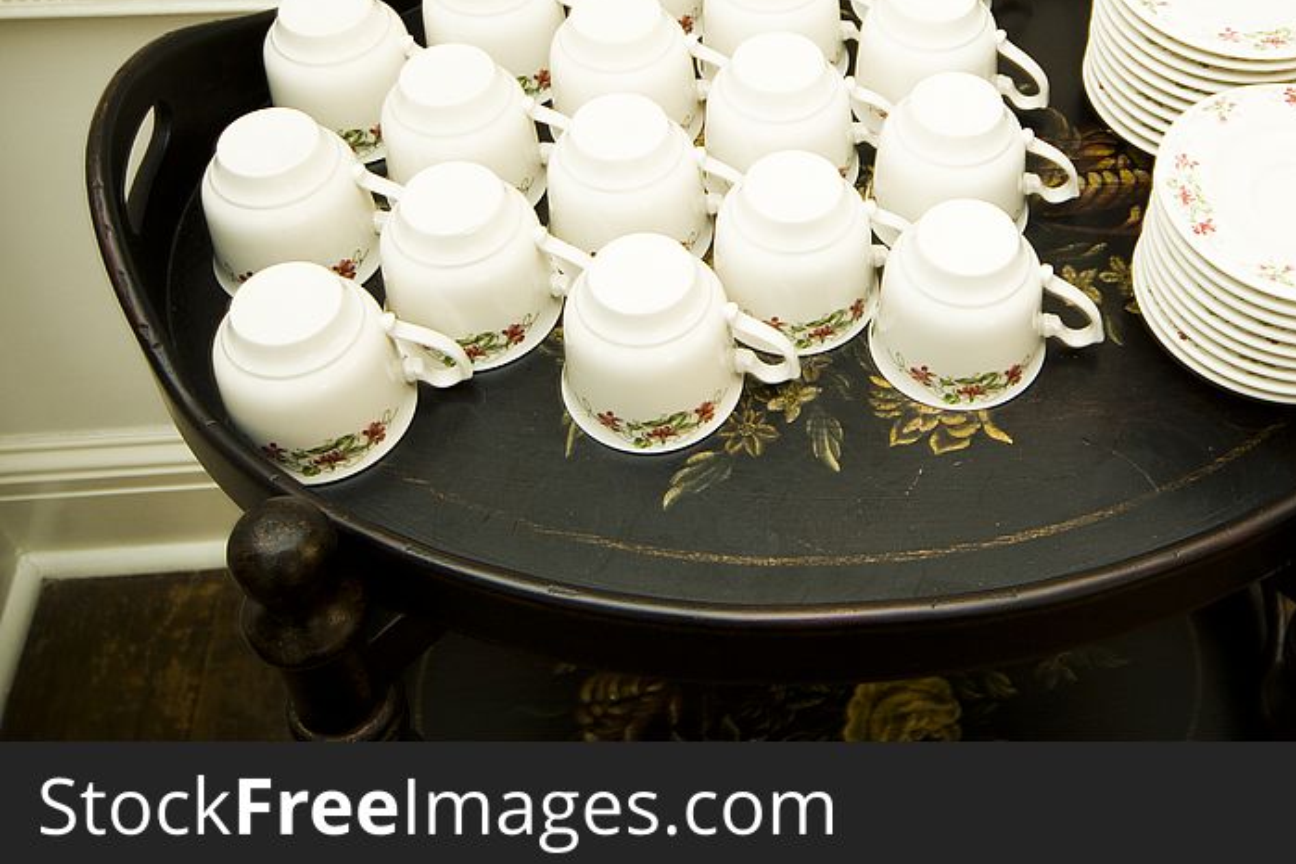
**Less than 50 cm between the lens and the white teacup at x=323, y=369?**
no

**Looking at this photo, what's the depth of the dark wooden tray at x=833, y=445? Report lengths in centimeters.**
100.4 cm

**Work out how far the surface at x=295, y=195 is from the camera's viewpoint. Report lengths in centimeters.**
102.8 cm

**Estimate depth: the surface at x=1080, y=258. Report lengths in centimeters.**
108.2 cm

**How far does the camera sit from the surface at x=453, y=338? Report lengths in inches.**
40.0 in

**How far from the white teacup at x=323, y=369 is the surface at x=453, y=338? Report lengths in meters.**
0.072 m

